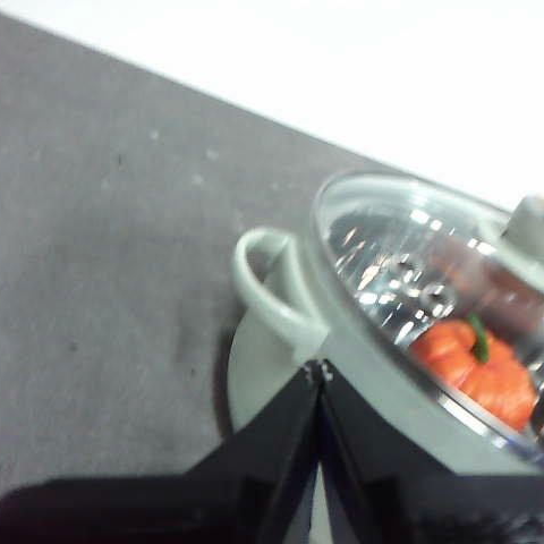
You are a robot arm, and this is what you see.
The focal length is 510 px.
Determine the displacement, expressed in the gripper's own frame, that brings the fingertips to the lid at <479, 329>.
Right 9.8 cm, down 6.9 cm and forward 16.5 cm
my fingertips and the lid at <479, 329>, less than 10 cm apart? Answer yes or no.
No
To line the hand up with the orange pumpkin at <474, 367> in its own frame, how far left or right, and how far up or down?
Right 9.0 cm and down 8.4 cm
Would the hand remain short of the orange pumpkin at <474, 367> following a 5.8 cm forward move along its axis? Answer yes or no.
Yes
